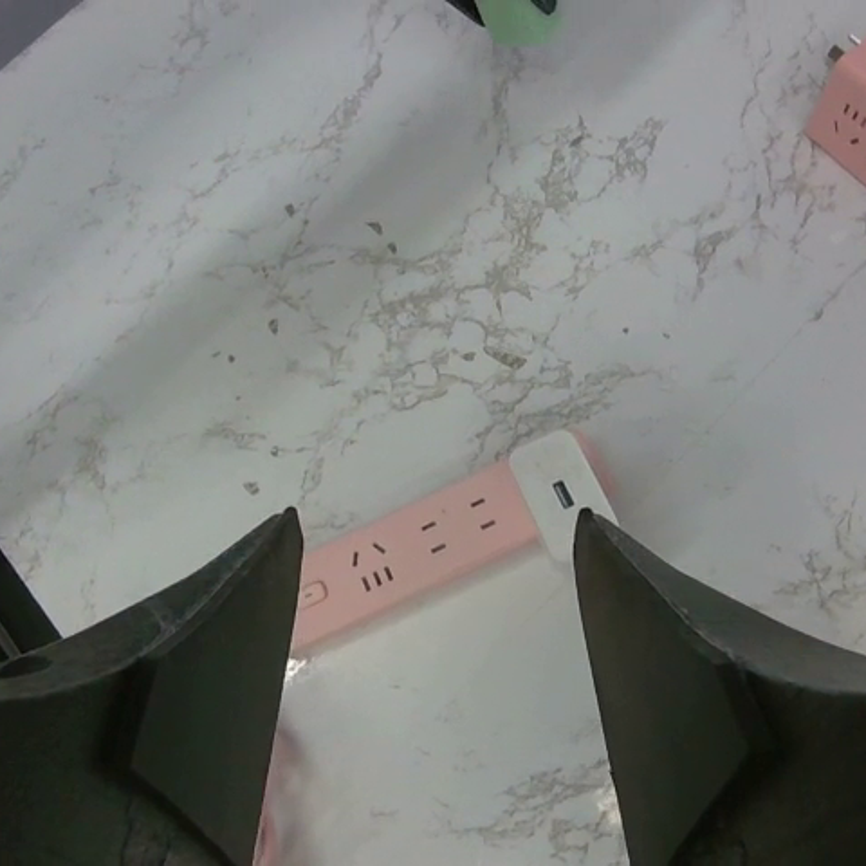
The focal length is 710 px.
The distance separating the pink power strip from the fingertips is 22 centimetres.
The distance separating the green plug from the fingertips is 37 centimetres.
